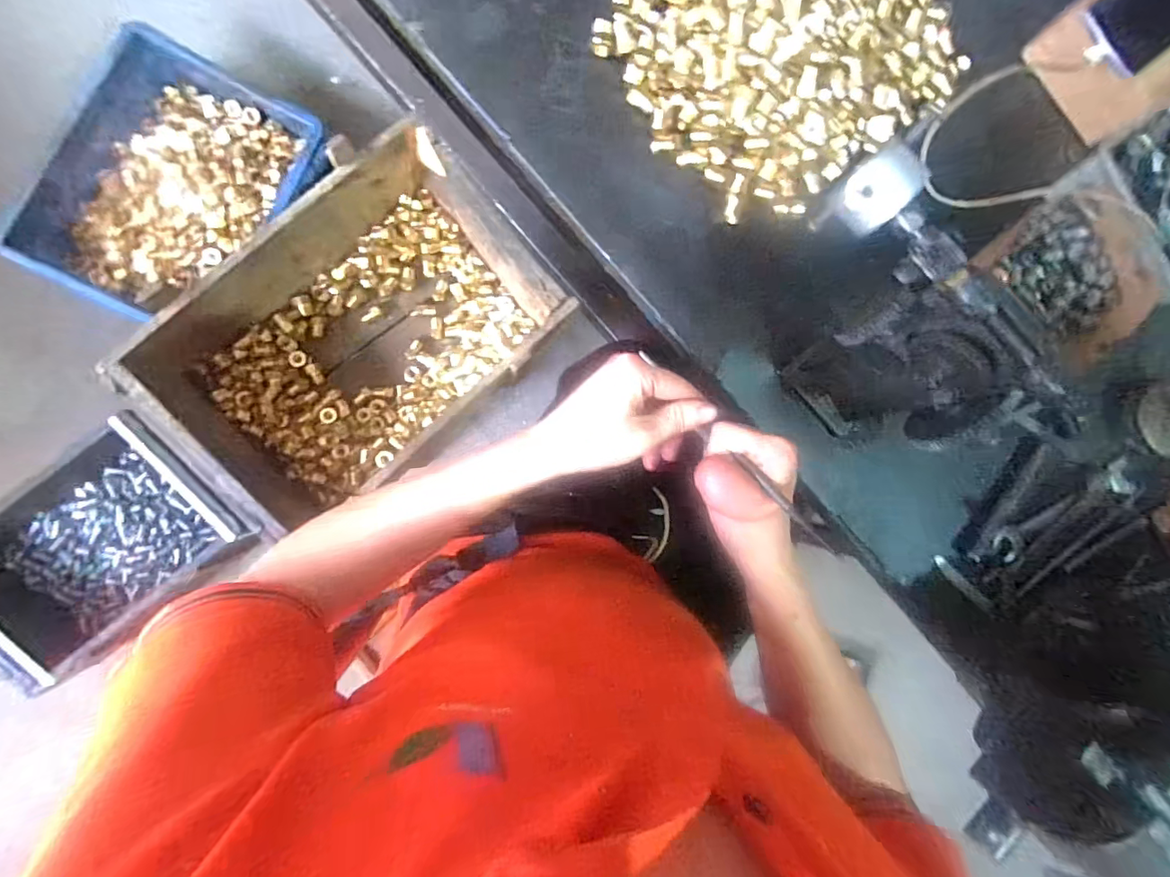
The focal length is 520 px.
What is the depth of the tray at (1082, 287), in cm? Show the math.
Endpoints: (1031, 317), (1146, 213)
True span ≈ 14.5 cm
Span in the image = sqrt((1146 - 1031)^2 + (317 - 213)^2) = 155 px
Distance = focal length * true span / span in the image = 520 * 14.5 / 155 = 48.6 cm
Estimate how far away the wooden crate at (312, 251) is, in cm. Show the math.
Endpoints: (186, 462), (490, 204)
True span ≈ 41.3 cm
Span in the image = sqrt((490 - 186)^2 + (462 - 204)^2) = 399 px
Distance = focal length * true span / span in the image = 520 * 41.3 / 399 = 53.8 cm
